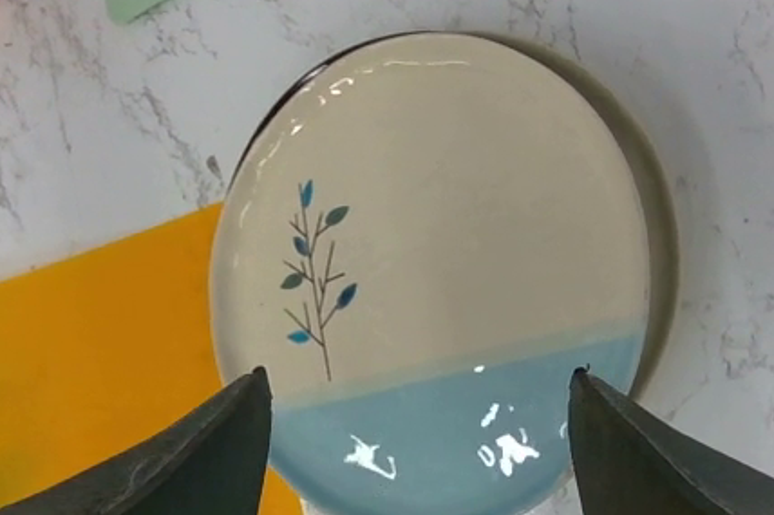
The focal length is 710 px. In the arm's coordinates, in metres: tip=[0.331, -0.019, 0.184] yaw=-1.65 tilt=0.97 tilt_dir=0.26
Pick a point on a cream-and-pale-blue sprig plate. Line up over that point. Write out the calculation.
Cream-and-pale-blue sprig plate: pixel (433, 241)
Spot straight below the gripper: (564, 357)
Error right in the picture ≈ -0.054 m
Error up in the picture ≈ 0.045 m
Picture right, in the arm's axes = (cos(yaw), sin(yaw)) = (cos(-1.65), sin(-1.65)) = (-0.079, -0.997)
Picture up, in the arm's axes = (-sin(yaw), cos(yaw)) = (0.997, -0.079)
Move = error right · picture right + error up · picture up = -0.054 · (-0.079, -0.997) + 0.045 · (0.997, -0.079) = (0.049, 0.050) m
Goal = tip + move = (0.331, -0.019) + (0.049, 0.050) = (0.380, 0.031) m
Distance to move = √(0.049² + 0.050²) = 0.070 m
Lined up already (within 0.02 m)? 0.070 ≥ 0.02, so no
